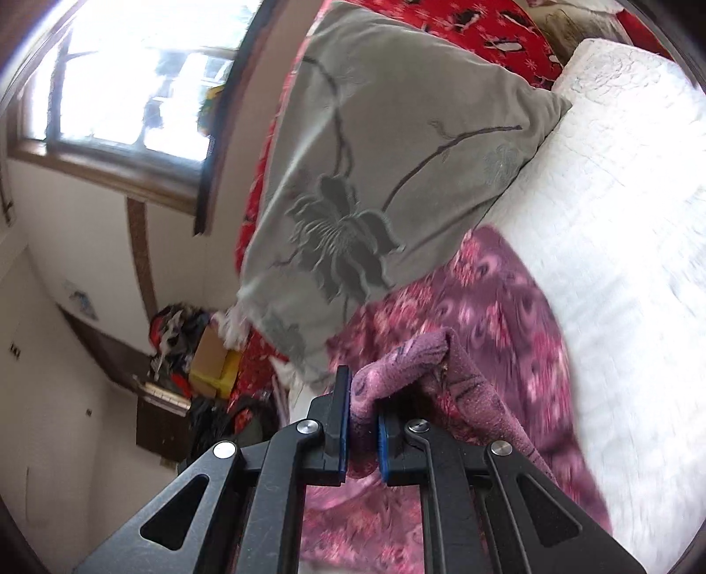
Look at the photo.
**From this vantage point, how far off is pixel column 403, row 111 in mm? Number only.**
207

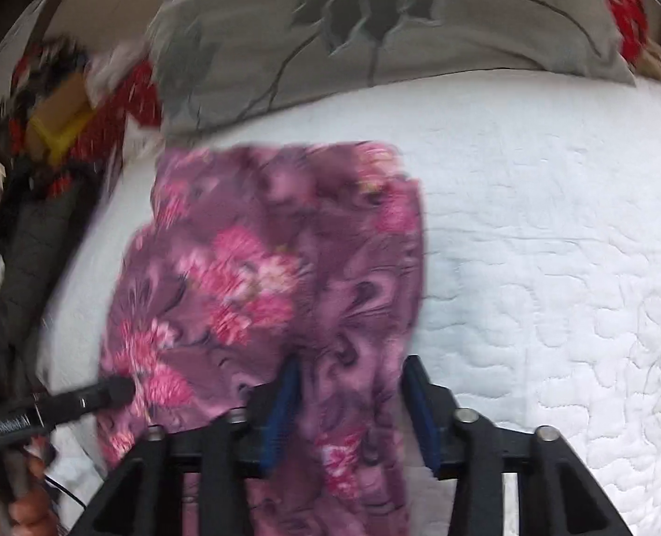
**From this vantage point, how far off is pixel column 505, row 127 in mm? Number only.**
166

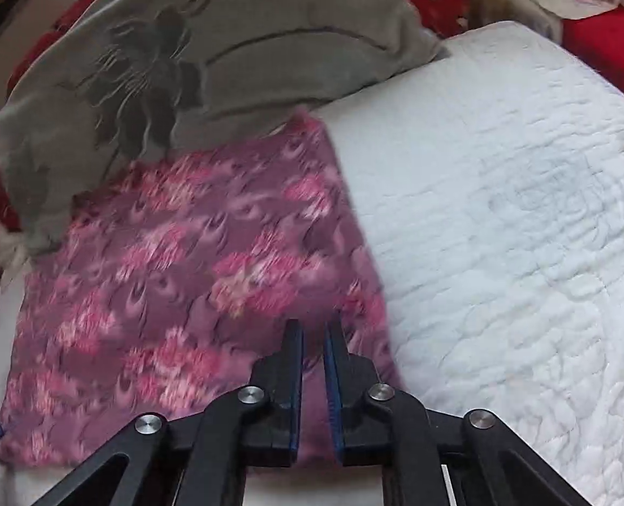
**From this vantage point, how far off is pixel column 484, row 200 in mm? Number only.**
195

